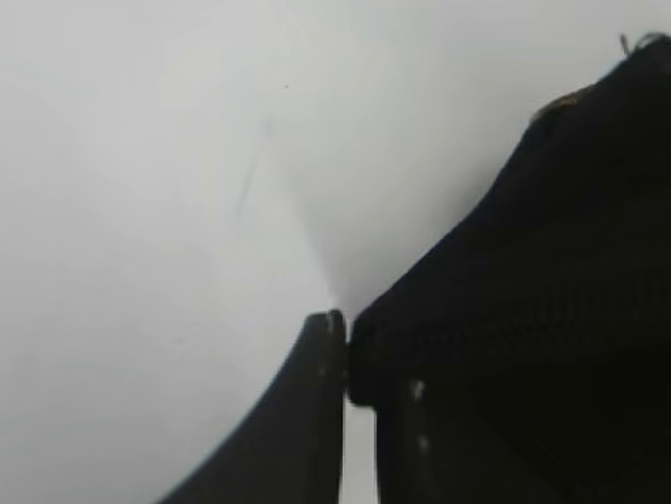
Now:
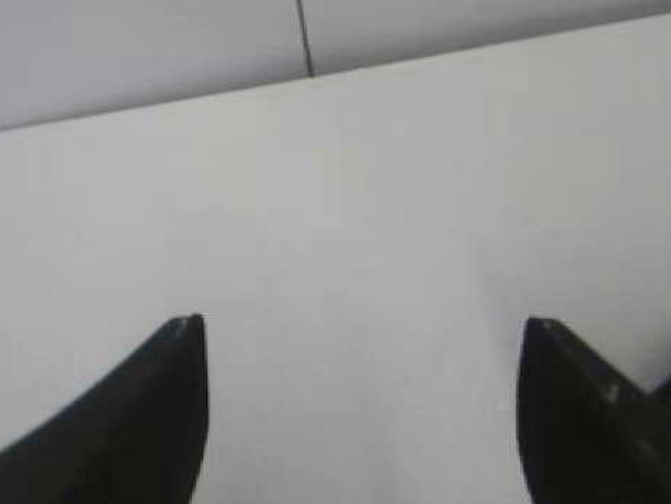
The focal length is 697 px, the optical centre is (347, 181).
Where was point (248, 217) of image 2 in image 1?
[16, 62]
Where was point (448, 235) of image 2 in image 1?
[272, 73]
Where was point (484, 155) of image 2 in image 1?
out of view
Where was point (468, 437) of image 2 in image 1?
[308, 292]
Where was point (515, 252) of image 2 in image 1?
[348, 87]
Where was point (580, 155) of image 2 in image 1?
out of view
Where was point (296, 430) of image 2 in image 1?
[104, 311]
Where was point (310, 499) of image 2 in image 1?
[129, 385]
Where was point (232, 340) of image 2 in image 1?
[10, 215]
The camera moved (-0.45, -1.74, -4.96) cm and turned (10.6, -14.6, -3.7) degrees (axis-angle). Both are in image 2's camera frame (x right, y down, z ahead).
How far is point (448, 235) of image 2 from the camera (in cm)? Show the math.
Same point in image 1: (272, 73)
Lens distortion: small
Corrected for the turn = (272, 73) rotated by (-10.6, 14.6, 3.7) degrees = (454, 204)
Disparity in y = 204 − 235 = -31 px
Pixels from centre = 204 − 181 = 23 px
Depth = (focal length × move down − pixels from centre × move ahead) / disparity = (697 × (-1.74) − 23 × (-4.96)) / (-31) = (-1212.78 − (-114.08)) / (-31) = -1098.7 / (-31) = 35.4 cm
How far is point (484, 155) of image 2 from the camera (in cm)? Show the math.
Same point in image 1: out of view, so can't triangulate
Depth by eye ≈ 39.8 cm
